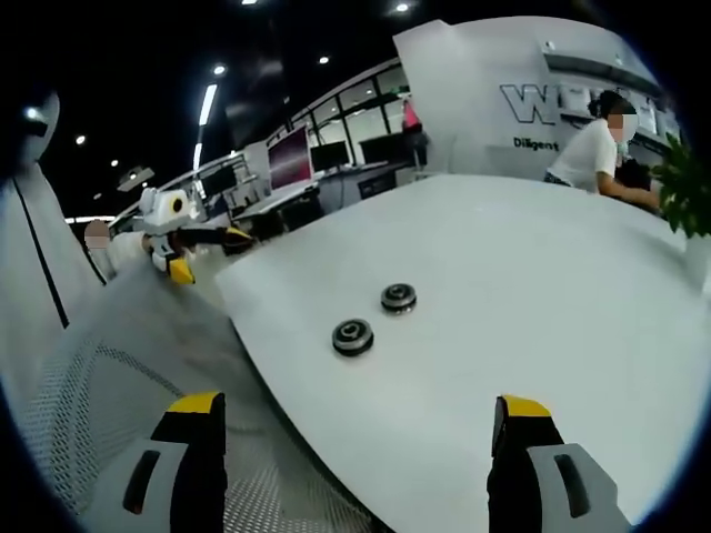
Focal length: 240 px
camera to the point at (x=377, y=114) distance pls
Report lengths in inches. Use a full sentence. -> The point at (x=377, y=114) is at a depth of 118.9in.
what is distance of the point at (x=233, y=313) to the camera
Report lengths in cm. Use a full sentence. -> The point at (x=233, y=313) appears at a camera distance of 37.0cm.
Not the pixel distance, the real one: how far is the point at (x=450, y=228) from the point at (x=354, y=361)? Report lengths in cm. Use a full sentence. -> Measured in 3D, the distance from the point at (x=450, y=228) to the point at (x=354, y=361) is 36.3cm.
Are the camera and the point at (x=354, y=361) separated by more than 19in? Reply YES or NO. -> NO
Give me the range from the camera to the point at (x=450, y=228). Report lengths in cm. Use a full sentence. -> In this image, the depth of the point at (x=450, y=228) is roughly 46.2cm.
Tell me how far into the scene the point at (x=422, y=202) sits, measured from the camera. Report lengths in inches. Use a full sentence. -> The distance between the lens and the point at (x=422, y=202) is 26.8in.
